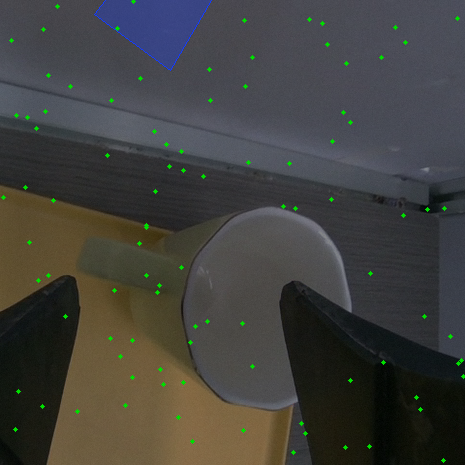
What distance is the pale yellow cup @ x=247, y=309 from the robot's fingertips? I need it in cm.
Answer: 4.7
